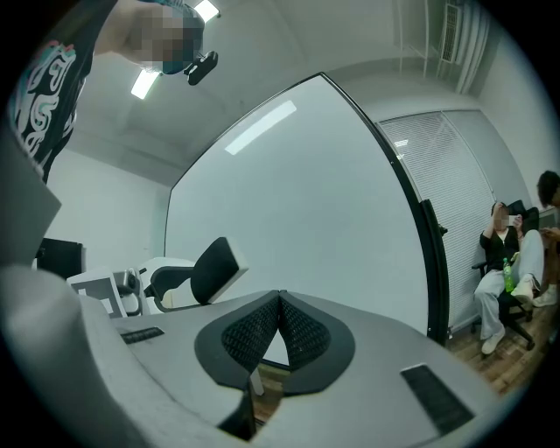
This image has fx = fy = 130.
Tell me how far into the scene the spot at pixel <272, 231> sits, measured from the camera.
11.9 in
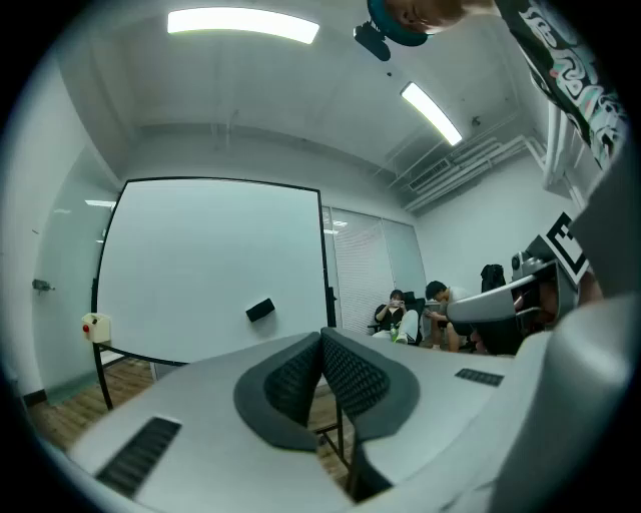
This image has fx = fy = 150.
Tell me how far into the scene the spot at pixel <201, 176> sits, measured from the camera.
24.1 in
